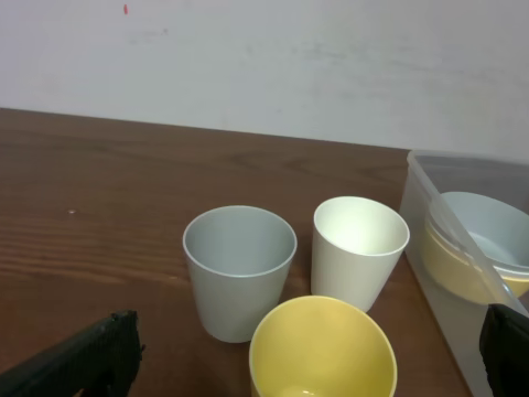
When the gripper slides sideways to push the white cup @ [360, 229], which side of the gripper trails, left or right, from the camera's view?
left
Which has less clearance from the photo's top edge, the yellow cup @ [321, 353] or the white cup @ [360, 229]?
the white cup
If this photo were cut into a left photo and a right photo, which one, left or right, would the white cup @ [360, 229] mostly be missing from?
left
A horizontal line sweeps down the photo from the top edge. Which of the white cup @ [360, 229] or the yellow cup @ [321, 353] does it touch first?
the white cup
